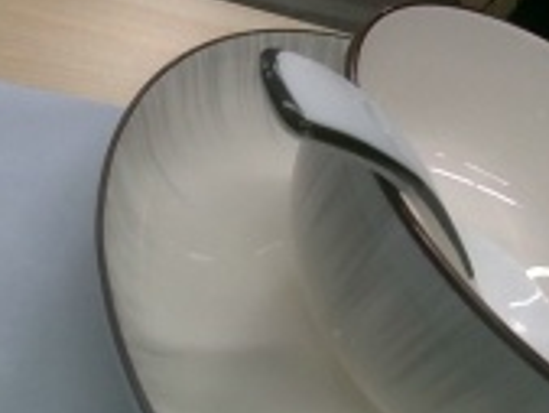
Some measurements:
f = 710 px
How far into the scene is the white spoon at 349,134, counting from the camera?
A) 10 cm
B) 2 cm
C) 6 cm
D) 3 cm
A) 10 cm
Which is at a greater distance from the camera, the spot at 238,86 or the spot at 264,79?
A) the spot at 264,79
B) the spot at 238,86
B) the spot at 238,86
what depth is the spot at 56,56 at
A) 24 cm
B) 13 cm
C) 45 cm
A) 24 cm
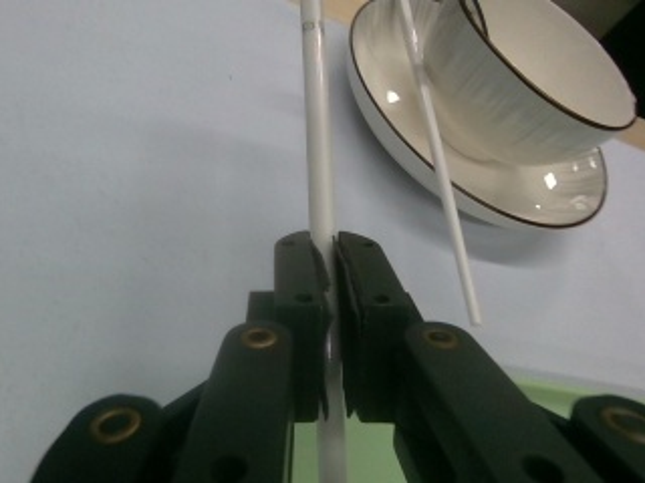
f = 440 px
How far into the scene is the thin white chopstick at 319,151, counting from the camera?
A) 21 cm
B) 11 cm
B) 11 cm
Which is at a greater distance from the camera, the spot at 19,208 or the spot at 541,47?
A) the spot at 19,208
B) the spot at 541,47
B) the spot at 541,47
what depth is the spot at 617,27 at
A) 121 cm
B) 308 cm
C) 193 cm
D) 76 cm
A) 121 cm
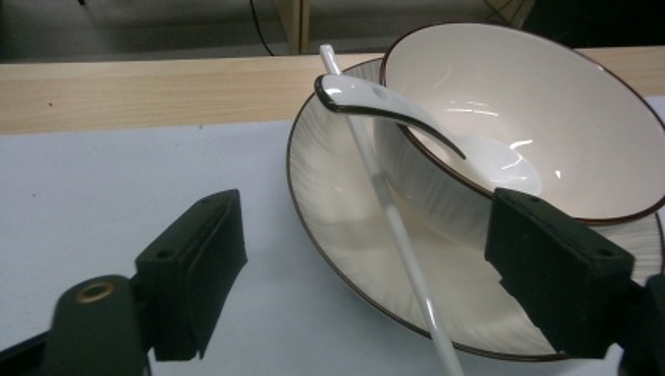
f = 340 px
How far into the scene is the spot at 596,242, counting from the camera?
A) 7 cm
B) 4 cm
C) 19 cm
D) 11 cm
A) 7 cm
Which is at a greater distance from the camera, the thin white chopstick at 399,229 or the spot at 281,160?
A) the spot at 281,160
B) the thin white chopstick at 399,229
A) the spot at 281,160
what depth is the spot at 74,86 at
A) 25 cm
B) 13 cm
A) 25 cm
